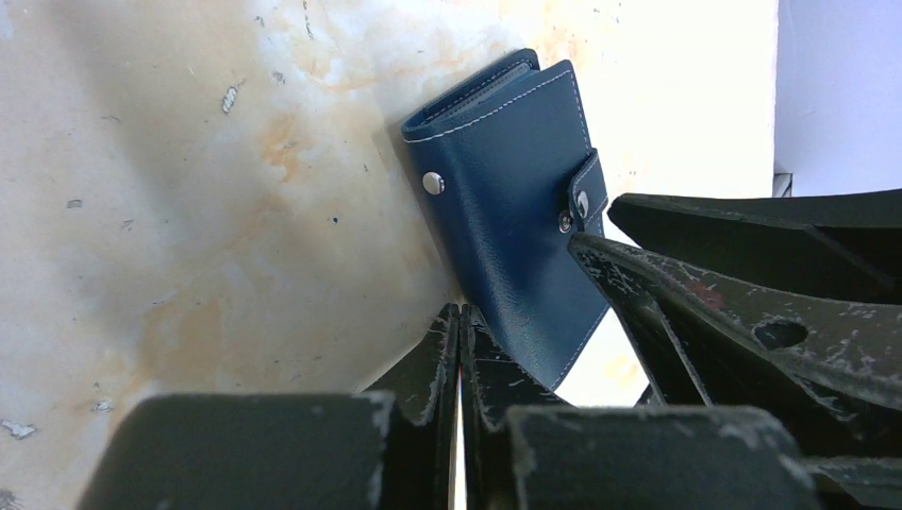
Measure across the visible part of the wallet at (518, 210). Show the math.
Physical size ≈ 11.4 cm
Edges: (479, 73), (565, 373)
Size in the image = √((565 - 479)² + (373 - 73)²) = 312 px
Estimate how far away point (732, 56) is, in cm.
34.6
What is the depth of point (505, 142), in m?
0.139
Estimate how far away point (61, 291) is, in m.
0.081
